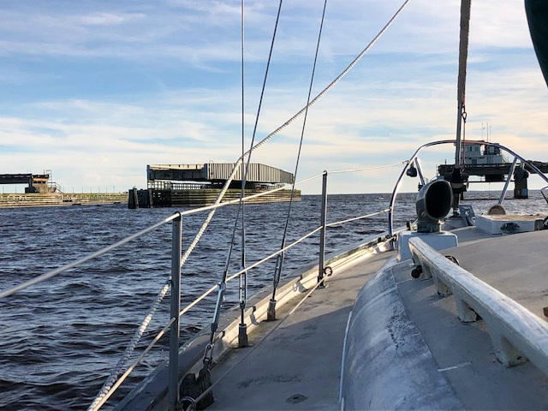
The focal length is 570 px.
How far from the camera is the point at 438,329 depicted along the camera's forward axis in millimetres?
1823

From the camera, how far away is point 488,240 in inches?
123

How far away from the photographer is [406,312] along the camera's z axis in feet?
7.05

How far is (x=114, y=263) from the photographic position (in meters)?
15.9

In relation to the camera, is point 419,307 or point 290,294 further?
point 290,294

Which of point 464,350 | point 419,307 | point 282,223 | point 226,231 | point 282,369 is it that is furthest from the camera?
point 282,223

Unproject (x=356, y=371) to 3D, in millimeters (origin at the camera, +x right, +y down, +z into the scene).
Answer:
(287, 576, 1987)

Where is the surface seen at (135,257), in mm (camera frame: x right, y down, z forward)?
(-4261, 1596, 17609)

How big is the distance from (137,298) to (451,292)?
9357mm

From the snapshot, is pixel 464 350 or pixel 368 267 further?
pixel 368 267

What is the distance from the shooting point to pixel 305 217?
49.6 metres

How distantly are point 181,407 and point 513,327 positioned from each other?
1761 millimetres

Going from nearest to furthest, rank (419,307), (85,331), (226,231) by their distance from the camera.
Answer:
(419,307)
(85,331)
(226,231)

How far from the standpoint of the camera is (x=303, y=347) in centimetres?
377

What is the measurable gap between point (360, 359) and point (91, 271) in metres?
13.2

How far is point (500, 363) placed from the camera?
1.44 meters

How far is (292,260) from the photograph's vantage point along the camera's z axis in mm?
13938

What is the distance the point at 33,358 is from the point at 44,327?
62.2 inches

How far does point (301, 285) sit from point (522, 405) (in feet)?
14.3

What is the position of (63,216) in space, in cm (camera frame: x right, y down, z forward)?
(-2064, 105, 5612)

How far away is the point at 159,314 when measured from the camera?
8.91 m

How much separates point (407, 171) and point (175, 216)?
675 cm

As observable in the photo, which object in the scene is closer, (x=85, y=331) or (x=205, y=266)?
(x=85, y=331)
